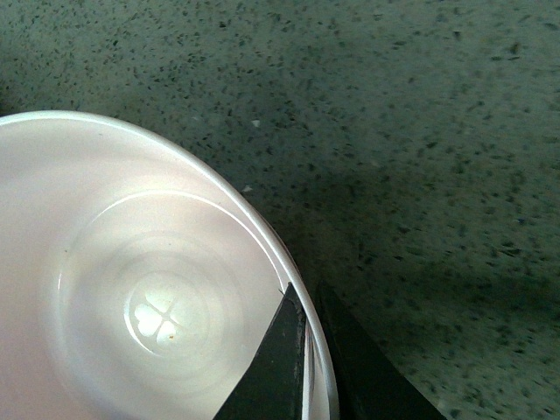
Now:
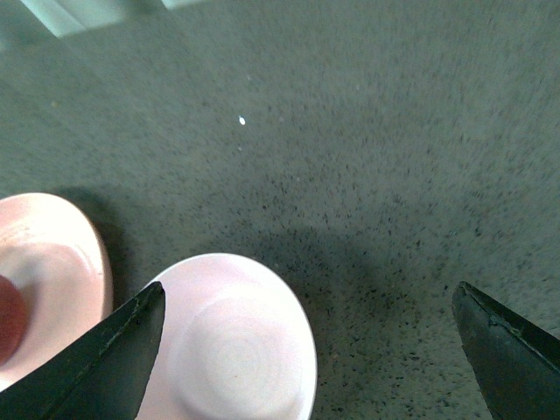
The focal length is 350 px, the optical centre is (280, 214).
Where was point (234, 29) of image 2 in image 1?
out of view
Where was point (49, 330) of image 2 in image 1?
out of view
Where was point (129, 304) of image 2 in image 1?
on the gripper
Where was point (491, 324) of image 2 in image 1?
on the gripper
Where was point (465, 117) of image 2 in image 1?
out of view
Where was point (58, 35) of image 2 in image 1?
out of view
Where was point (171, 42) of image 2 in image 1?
out of view
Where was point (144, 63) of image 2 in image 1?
out of view
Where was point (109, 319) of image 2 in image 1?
on the gripper
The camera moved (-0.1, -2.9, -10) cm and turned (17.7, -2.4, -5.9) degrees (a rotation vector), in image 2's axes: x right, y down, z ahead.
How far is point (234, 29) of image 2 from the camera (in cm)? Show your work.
Match in image 1: out of view, so can't triangulate
Depth by eye ≈ 35.8 cm
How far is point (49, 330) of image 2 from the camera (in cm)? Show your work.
Match in image 1: out of view, so can't triangulate
Depth by eye ≈ 26.1 cm
